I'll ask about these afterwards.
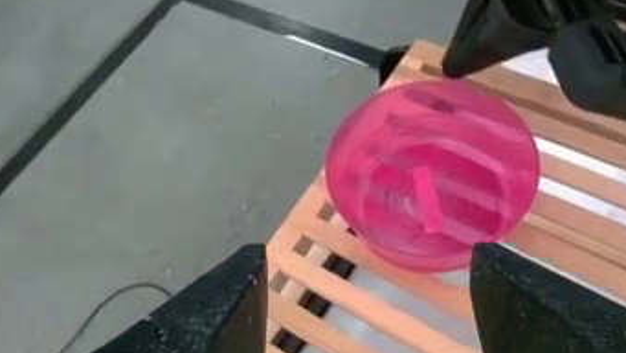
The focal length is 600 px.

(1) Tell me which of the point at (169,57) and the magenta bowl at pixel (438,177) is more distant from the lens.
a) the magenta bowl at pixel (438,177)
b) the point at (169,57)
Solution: b)
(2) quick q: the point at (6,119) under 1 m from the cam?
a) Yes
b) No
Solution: b)
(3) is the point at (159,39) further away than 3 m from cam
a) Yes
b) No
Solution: b)
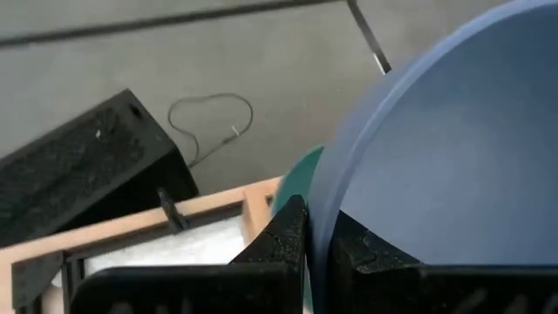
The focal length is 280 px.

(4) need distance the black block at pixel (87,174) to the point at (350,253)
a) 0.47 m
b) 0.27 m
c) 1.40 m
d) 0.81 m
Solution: d)
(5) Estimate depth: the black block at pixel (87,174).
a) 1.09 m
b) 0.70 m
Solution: b)
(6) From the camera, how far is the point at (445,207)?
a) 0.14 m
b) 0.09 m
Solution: a)
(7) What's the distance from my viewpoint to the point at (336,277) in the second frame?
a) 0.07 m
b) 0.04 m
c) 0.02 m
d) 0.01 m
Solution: a)
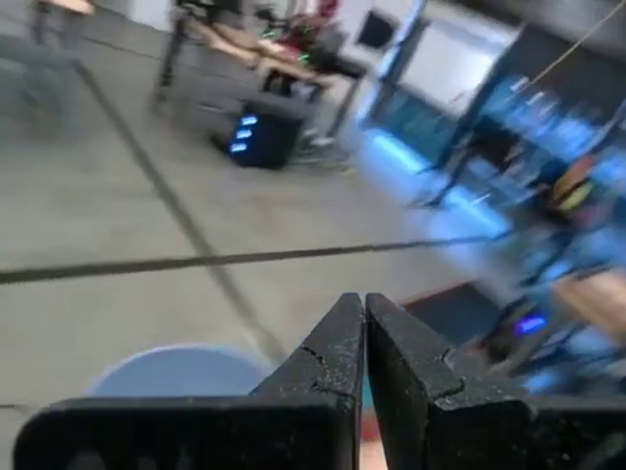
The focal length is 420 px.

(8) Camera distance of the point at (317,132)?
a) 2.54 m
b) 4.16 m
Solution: b)
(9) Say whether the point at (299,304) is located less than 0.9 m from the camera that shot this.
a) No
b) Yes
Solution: a)
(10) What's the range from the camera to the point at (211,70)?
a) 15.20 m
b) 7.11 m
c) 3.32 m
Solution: c)
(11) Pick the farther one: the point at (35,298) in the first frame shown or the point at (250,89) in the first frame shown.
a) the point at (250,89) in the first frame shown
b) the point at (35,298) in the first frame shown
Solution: a)
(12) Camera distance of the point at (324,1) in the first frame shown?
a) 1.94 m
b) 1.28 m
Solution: a)
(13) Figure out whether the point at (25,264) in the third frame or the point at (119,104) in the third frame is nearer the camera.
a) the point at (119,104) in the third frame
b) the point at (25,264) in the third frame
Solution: b)
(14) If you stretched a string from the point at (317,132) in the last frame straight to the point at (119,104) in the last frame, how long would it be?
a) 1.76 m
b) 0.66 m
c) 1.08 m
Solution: a)
